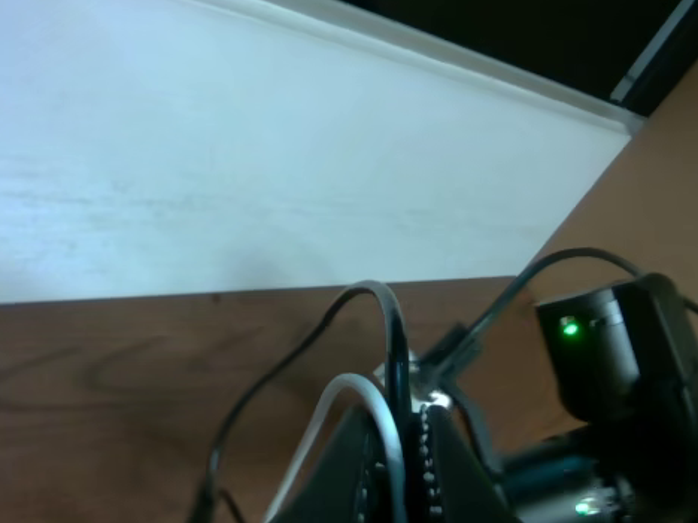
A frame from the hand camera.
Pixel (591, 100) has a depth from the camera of 76 cm.
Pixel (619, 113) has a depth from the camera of 78 cm.
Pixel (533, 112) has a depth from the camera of 67 cm.
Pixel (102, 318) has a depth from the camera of 57 cm.
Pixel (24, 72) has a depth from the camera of 40 cm.
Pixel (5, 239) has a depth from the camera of 49 cm.
